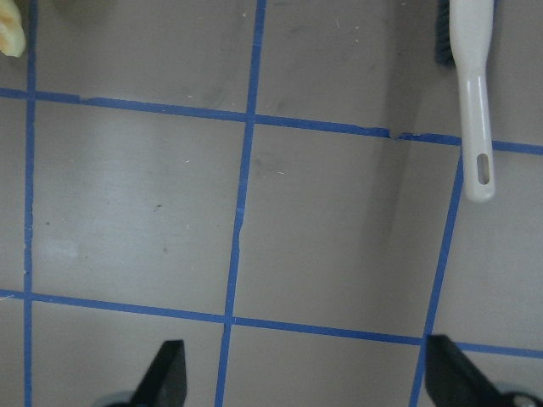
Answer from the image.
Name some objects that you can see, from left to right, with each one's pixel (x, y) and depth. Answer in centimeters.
- yellow plastic object: [12, 36]; 40.2 cm
- white handled brush: [463, 27]; 36.0 cm

